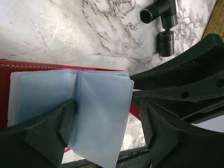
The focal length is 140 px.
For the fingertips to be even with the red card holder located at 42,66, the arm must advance 0.008 meters.
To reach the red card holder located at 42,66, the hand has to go left.
